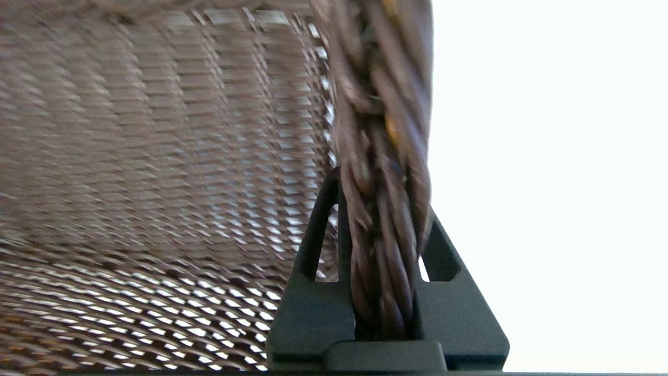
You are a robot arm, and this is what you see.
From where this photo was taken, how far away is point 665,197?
Its depth is about 27.1 cm.

